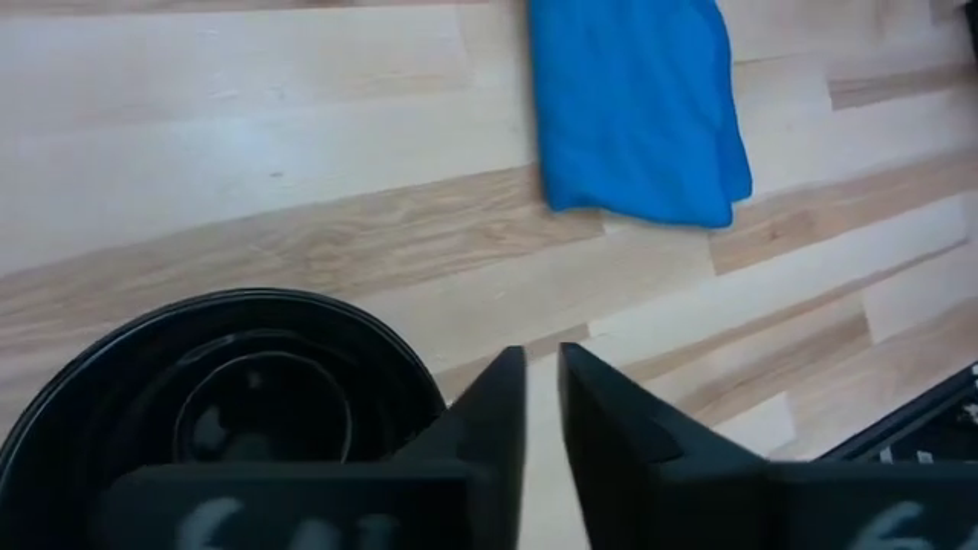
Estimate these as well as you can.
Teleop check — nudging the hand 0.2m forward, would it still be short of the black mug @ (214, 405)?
No
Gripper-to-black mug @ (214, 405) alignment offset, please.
Left by 0.122m, then down by 0.059m
